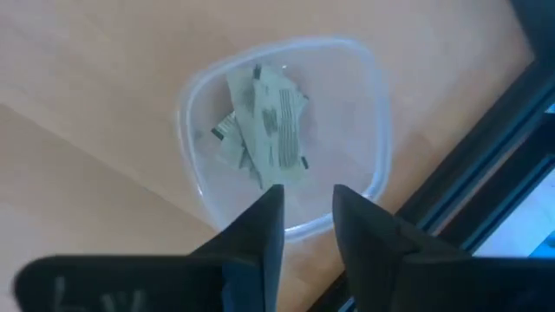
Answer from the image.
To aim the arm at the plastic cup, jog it 1.9 centimetres to the right and 4.8 centimetres up.
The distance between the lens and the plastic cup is 16.2 centimetres.
